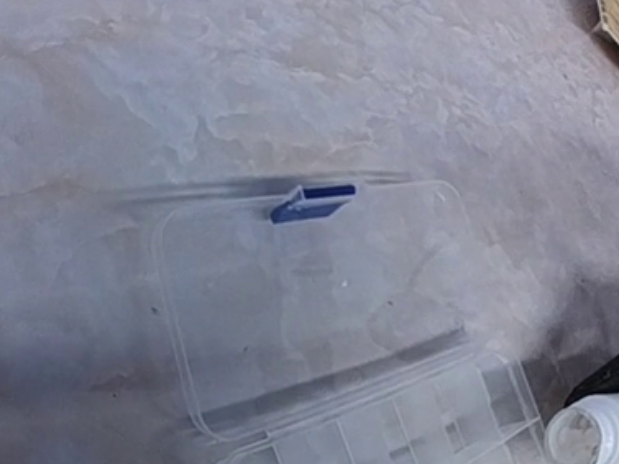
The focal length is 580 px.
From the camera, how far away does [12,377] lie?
139 mm

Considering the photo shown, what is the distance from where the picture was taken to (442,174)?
267 millimetres

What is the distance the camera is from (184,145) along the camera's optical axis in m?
0.201

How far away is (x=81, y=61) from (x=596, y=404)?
0.747ft

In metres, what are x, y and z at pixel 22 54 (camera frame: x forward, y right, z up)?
(0.184, -0.101, 0.065)

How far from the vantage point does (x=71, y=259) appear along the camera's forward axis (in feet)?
0.531

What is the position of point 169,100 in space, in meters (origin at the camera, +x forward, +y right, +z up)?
(0.207, -0.051, 0.049)

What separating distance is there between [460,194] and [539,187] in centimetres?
7.2

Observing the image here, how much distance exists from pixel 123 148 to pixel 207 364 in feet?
0.256

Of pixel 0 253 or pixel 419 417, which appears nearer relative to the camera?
pixel 0 253

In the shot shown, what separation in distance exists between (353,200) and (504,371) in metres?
0.096

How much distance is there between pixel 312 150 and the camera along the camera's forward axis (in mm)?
231

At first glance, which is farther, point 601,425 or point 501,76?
point 501,76

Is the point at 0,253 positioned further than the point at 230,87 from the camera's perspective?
No

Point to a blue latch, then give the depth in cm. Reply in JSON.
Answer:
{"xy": [314, 200], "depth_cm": 18.8}

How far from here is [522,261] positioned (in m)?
0.272

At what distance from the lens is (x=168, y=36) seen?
0.221 metres

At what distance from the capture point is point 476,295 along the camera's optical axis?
0.796ft
